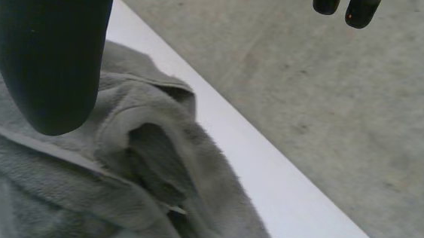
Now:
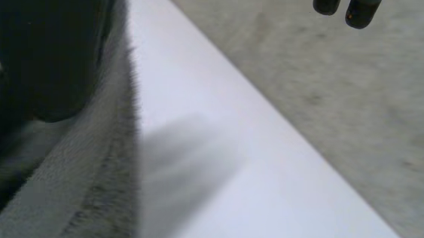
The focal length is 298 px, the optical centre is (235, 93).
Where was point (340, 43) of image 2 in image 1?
[320, 77]
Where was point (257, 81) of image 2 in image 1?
[249, 114]
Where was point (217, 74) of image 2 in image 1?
[212, 108]
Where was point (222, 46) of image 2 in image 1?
[215, 83]
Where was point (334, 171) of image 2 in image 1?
[323, 195]
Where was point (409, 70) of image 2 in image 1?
[382, 99]
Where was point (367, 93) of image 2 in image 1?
[347, 121]
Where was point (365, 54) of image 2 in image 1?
[343, 87]
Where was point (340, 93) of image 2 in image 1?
[323, 122]
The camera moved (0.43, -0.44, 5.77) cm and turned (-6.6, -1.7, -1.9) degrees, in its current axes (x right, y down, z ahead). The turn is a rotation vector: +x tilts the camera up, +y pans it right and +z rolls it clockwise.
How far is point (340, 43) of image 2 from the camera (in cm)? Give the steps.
Match in image 1: (320, 77)
Lens distortion: small
Without the rotation = (320, 77) rotated by (6.6, 1.7, 1.9) degrees = (332, 45)
Disparity in x = 332 - 340 = -8 px, too small to triangulate
Depth by eye ≈ 55.4 cm
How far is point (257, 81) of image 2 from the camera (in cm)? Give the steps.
Match in image 1: (249, 114)
Lens distortion: small
Without the rotation = (249, 114) rotated by (6.6, 1.7, 1.9) degrees = (258, 80)
Disparity in x = 258 - 257 = 1 px, too small to triangulate
Depth by eye ≈ 63.1 cm
